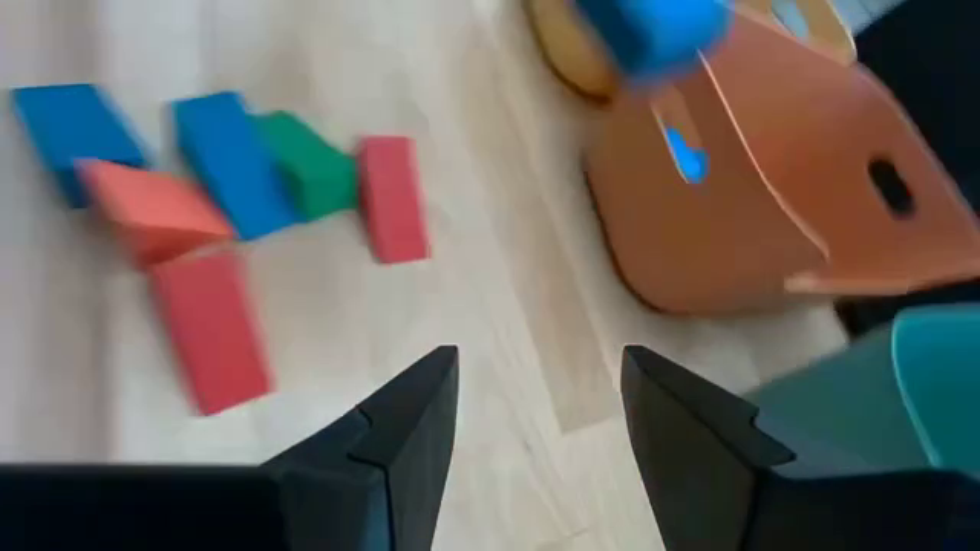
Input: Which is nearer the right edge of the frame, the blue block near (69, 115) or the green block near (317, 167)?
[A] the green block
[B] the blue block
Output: A
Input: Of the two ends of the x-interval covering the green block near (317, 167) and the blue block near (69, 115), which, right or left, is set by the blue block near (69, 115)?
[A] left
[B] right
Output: A
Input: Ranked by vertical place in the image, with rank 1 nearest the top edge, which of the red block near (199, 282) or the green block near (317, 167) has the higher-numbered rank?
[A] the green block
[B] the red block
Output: B
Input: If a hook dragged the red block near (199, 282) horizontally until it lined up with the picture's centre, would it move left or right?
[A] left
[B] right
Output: B
